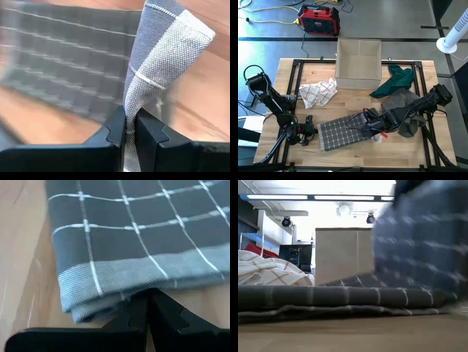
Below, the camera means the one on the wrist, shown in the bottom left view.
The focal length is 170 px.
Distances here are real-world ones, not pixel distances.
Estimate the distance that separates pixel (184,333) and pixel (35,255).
11.0 centimetres

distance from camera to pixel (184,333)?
5.2 centimetres

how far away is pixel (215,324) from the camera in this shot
10.4 centimetres

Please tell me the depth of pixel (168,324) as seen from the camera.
6.3 centimetres

